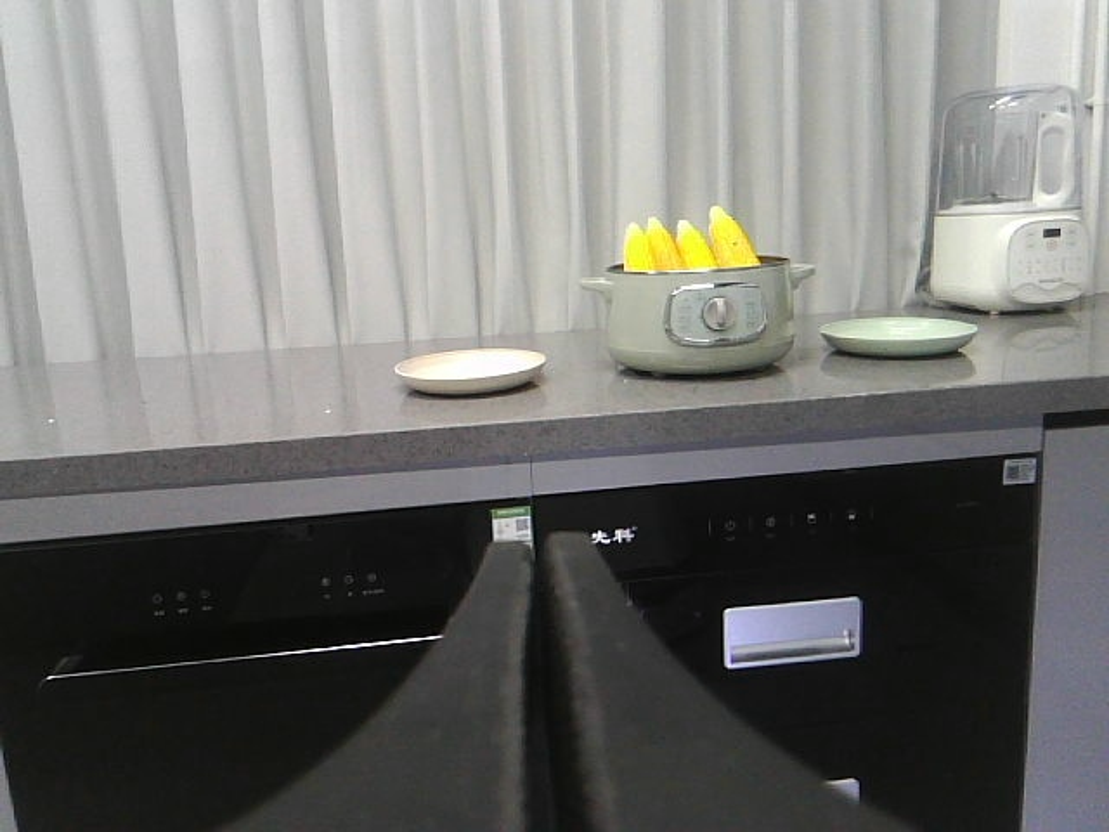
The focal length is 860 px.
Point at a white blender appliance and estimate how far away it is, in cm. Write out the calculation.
Pixel: (1014, 210)
Edges: (1008, 87), (1008, 311)
Span in the image = 311 - 87 = 224 px
Physical span: about 35.4 cm
Distance = focal length * physical span / span in the image = 860 * 35.4 / 224 = 135.9 cm
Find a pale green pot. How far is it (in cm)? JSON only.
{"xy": [700, 318], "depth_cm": 99.9}
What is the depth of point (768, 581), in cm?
97.5
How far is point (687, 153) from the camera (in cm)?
149.0
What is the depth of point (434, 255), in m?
1.472
